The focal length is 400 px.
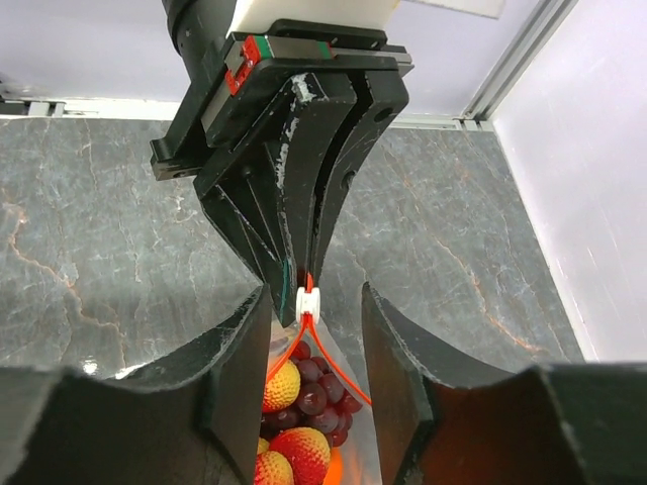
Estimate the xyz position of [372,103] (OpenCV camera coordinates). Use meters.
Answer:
(0.017, -0.047, 0.134)

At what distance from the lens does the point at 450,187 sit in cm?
56.2

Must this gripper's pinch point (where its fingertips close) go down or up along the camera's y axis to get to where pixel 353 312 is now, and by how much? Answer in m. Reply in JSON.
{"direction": "down", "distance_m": 0.058}

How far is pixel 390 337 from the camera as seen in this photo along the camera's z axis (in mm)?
96

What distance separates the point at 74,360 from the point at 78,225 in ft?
0.49

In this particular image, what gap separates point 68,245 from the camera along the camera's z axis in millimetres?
425

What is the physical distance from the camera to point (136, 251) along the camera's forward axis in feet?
1.43

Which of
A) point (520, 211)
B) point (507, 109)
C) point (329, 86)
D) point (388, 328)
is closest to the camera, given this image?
point (388, 328)

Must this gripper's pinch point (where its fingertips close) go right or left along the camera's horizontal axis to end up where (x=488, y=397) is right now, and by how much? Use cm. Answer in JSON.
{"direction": "right", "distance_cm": 2.0}

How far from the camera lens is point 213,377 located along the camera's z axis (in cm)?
7.1

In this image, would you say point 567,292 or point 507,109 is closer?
point 567,292

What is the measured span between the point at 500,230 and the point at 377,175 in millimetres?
187

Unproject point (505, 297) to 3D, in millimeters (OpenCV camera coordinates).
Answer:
(232, 68, 496)

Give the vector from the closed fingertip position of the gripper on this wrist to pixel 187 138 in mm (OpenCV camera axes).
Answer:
(-54, -64, 14)

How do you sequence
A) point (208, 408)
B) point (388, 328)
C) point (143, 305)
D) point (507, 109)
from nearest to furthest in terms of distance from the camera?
point (208, 408), point (388, 328), point (143, 305), point (507, 109)

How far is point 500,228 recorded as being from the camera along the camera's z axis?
21.44 inches

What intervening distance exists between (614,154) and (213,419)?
0.55 m

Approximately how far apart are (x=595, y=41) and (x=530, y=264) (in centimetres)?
28.3

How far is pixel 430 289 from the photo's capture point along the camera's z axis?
48.1 centimetres

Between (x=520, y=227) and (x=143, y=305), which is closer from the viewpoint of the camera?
(x=143, y=305)

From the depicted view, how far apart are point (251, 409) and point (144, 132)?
0.50 m

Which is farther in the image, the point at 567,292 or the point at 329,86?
the point at 567,292

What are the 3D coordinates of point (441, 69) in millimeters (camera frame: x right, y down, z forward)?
(183, -267, 602)

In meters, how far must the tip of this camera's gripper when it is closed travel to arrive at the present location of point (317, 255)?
0.03

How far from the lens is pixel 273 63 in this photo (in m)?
0.11

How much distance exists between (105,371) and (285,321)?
0.28 metres

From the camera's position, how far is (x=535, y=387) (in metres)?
0.04
